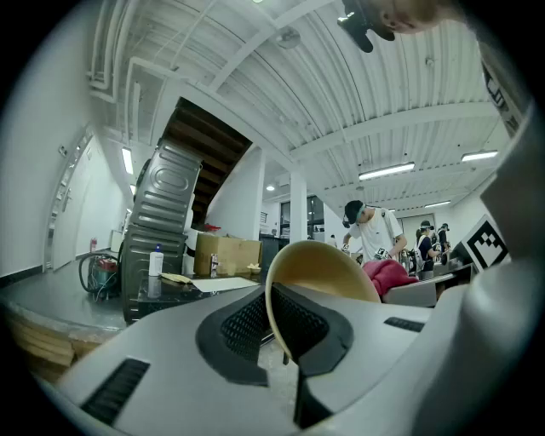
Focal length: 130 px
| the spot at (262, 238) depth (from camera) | 1.9 m |
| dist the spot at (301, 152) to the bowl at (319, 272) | 2.3 m |
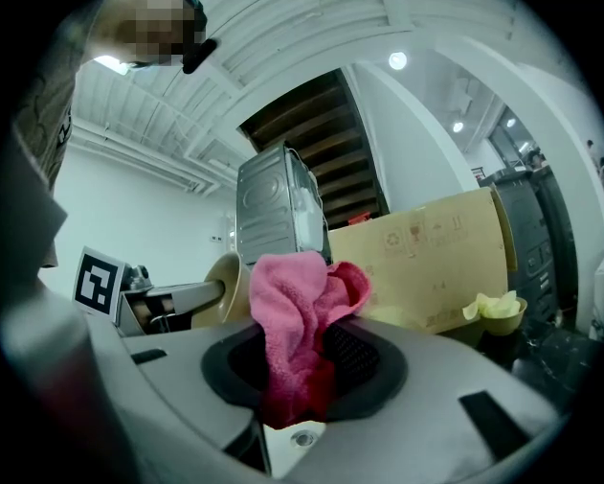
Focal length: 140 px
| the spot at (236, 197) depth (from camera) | 1.0 m |
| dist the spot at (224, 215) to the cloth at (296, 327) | 2.9 m |
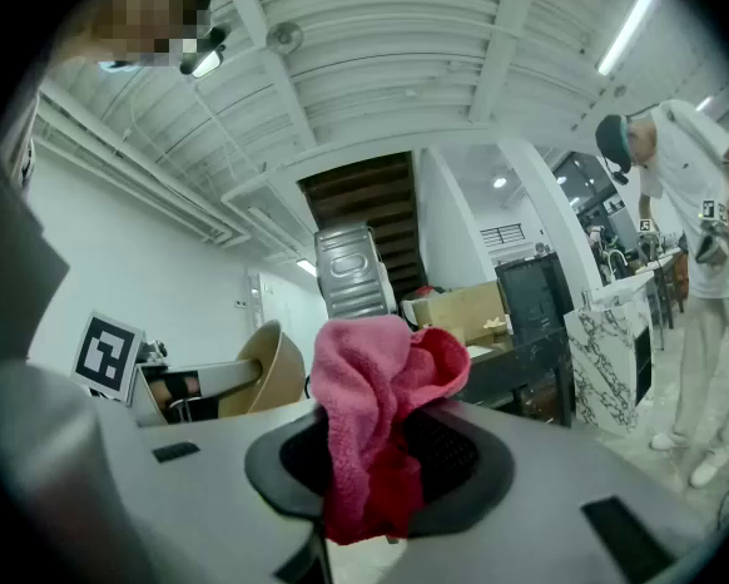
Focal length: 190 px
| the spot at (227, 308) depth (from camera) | 2.1 m |
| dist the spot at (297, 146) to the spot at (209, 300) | 1.9 m |
